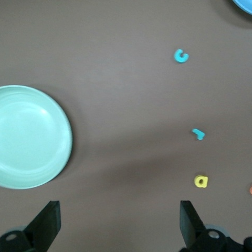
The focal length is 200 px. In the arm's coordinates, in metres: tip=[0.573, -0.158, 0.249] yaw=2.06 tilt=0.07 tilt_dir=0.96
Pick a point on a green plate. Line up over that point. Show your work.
Green plate: pixel (17, 136)
Spot straight below the gripper: (124, 140)
Error right in the image ≈ -0.209 m
Error up in the image ≈ 0.015 m
Image right, in the arm's axes = (cos(yaw), sin(yaw)) = (cos(2.06), sin(2.06)) = (-0.470, 0.883)
Image up, in the arm's axes = (-sin(yaw), cos(yaw)) = (-0.883, -0.470)
Move = error right × image right + error up × image up = -0.209 × (-0.470, 0.883) + 0.015 × (-0.883, -0.470) = (0.085, -0.192) m
Target = tip + move = (0.573, -0.158) + (0.085, -0.192) = (0.658, -0.350) m
Distance to move = √(0.085² + (-0.192)²) = 0.210 m
Lined up to begin with (within 0.02 m)? 0.210 ≥ 0.02, so no
